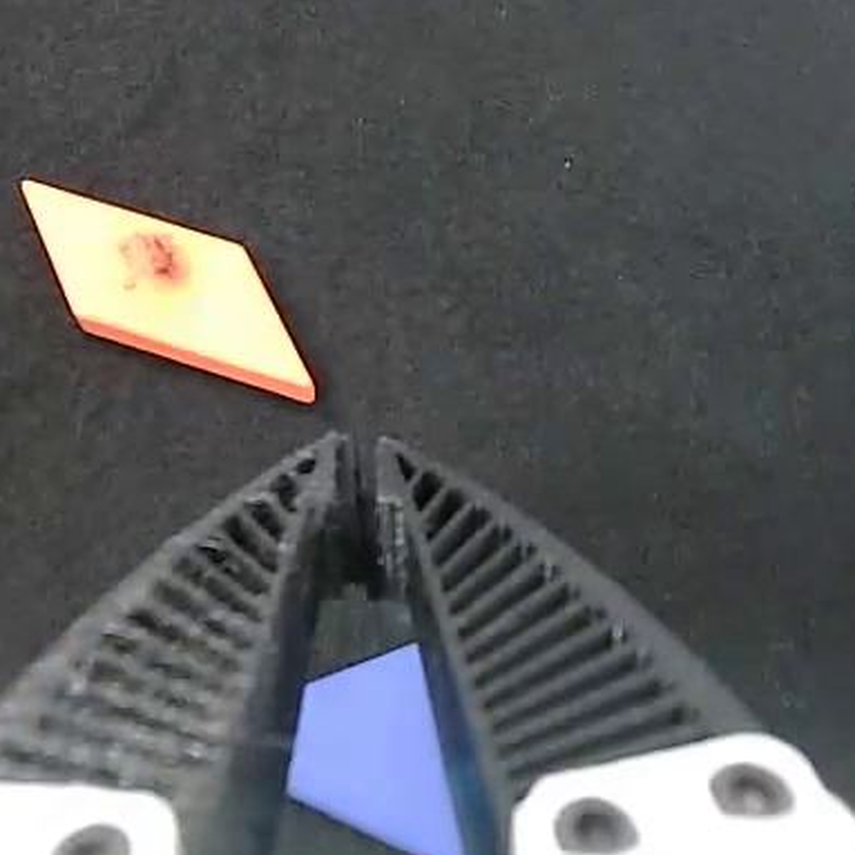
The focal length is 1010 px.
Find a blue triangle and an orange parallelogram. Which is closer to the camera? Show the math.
Blue triangle: at (373, 755), depth ≈ 16.3 cm
Orange parallelogram: at (170, 289), depth ≈ 19.8 cm
Comparison: 16.3 < 19.8
Closer to the camera: blue triangle
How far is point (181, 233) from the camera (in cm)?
20.3
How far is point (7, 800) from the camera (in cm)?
7.5
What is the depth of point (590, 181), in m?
0.23
